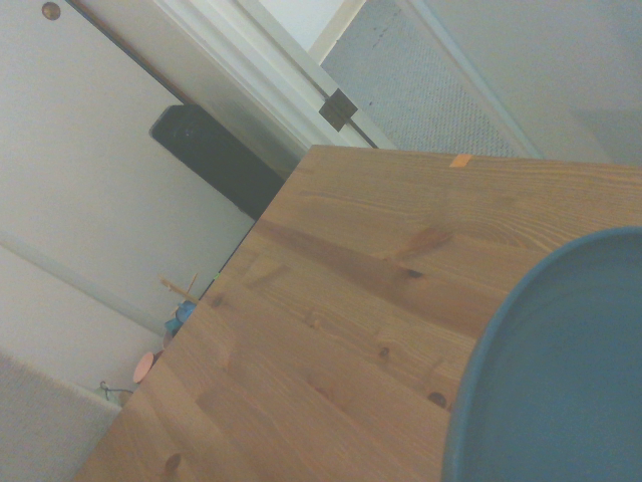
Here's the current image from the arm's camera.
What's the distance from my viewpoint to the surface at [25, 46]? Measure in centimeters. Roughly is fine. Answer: The distance between the lens and the surface at [25, 46] is 208cm.
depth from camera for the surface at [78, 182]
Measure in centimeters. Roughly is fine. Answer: Along the camera's viewing axis, the surface at [78, 182] is 225cm out.
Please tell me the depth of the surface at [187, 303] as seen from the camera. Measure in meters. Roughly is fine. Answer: From the lens, the surface at [187, 303] is about 2.39m away.
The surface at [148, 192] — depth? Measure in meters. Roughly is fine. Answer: The surface at [148, 192] has a depth from the camera of 2.37m.
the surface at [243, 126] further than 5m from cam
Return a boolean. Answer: false
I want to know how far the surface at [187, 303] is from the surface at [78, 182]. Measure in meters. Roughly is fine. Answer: The real-world distance between the surface at [187, 303] and the surface at [78, 182] is approximately 0.60m.
